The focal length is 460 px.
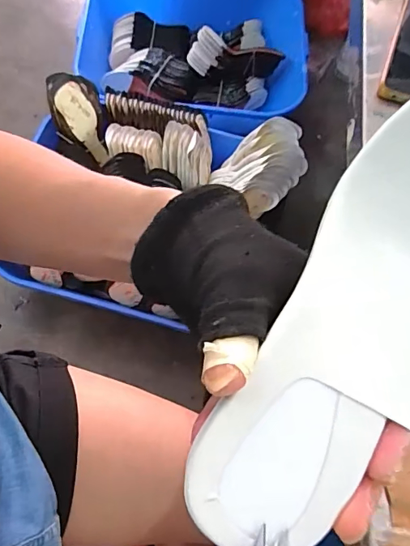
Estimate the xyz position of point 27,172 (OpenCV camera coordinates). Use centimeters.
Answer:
(-10.4, -5.6, 26.0)

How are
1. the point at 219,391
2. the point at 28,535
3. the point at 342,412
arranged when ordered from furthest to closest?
the point at 28,535 > the point at 342,412 > the point at 219,391

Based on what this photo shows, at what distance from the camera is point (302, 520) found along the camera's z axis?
0.153 meters

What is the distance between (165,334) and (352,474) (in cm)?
94.8

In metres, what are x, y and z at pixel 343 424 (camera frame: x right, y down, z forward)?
(0.047, 0.054, 0.163)

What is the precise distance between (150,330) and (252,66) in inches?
31.08

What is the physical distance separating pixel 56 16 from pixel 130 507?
5.357 feet

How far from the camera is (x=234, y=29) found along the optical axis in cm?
144.2

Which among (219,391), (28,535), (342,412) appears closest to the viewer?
(219,391)

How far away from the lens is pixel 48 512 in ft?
1.156

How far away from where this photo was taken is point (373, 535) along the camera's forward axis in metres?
0.298

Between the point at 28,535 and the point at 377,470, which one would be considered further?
the point at 28,535

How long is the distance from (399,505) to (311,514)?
194mm

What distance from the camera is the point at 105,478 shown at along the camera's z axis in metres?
0.416

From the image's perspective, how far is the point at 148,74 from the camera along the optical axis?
1.337 metres

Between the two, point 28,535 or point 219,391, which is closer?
point 219,391

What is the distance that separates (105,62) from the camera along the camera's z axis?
1.395 m

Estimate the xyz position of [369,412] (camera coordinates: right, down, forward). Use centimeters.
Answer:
(5.6, 5.0, 16.4)

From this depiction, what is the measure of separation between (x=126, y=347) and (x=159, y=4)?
3.359 feet

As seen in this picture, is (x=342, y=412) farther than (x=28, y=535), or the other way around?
(x=28, y=535)

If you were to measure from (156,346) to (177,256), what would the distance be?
89.7 centimetres

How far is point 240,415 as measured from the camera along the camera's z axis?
153 mm

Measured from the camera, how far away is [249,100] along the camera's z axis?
4.512ft
